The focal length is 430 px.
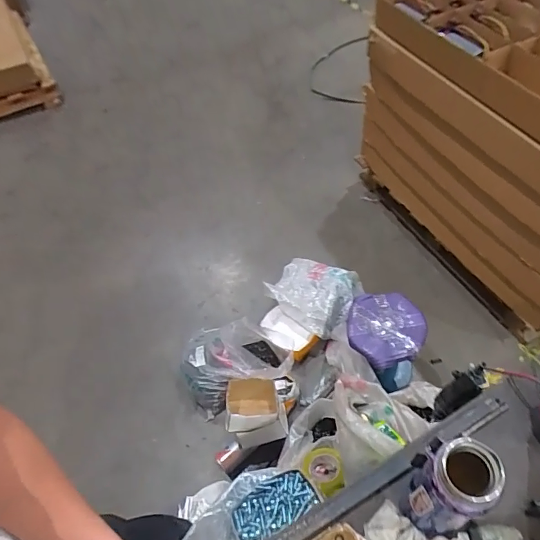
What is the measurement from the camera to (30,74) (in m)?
2.184

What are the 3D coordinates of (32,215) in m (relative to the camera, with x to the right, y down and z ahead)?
(-0.990, -0.222, 1.945)

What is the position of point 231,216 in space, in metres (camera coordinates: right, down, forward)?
(-0.165, -0.233, 1.946)

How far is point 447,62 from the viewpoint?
1321 mm

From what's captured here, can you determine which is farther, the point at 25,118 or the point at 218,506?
the point at 25,118

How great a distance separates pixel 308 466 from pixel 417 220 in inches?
40.83

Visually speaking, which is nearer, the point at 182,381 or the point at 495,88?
the point at 495,88

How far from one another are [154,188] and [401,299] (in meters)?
1.215

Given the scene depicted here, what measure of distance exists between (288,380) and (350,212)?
32.74 inches

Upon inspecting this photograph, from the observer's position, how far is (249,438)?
3.862 feet

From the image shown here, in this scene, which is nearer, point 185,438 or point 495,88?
point 495,88

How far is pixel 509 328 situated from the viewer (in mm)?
1409

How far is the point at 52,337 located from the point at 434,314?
4.794 ft

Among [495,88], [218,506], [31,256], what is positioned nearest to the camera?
[218,506]

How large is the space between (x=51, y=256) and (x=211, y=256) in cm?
69.6

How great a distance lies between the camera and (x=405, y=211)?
5.683 ft

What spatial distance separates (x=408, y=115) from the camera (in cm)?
152.4

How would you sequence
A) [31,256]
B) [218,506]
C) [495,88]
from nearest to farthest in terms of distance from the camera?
[218,506] < [495,88] < [31,256]

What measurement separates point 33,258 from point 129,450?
976 mm

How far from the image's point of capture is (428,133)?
58.84 inches

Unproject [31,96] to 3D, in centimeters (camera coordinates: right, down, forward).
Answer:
(-111.6, -81.3, 222.4)

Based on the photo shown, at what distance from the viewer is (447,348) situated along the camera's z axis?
147.7cm

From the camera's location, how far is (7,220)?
194.7 cm
